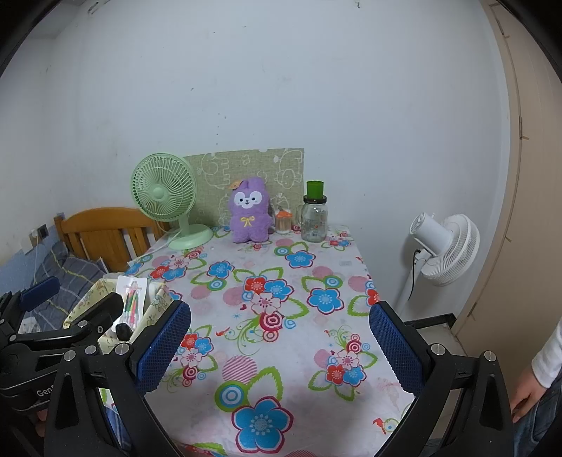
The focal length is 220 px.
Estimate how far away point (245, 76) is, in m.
0.570
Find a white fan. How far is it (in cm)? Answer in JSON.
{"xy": [449, 243], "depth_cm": 58.8}
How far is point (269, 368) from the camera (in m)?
0.308
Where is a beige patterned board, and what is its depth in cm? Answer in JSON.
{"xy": [280, 167], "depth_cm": 72.3}
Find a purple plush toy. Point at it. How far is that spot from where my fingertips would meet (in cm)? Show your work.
Where the fingertips would meet: at (281, 300), depth ~ 12.9 cm
Purple plush toy: at (248, 202), depth ~ 68.3 cm
Forward = object depth - fingertip depth = 68.3 - 12.9 = 55.4 cm
Right of the fingertips ~ -9.8 cm
Down from the fingertips ~ -16.1 cm
Distance = sqrt(forward**2 + right**2 + down**2) = sqrt(55.4**2 + (-9.8)**2 + (-16.1)**2) = 58.5 cm
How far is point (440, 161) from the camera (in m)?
0.646
